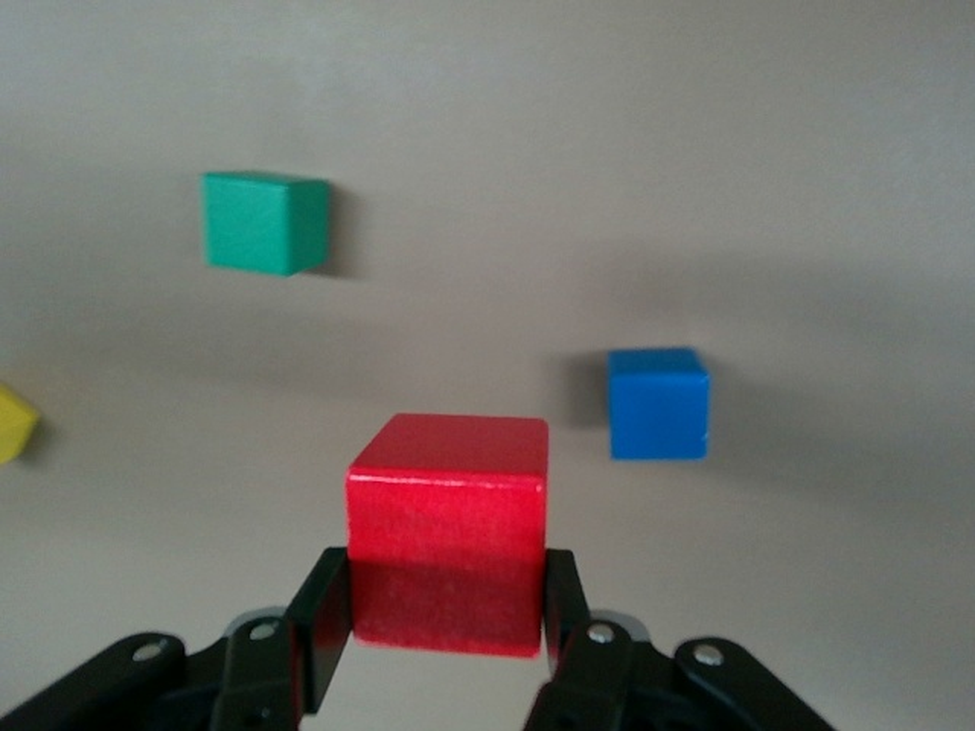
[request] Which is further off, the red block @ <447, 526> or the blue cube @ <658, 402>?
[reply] blue cube
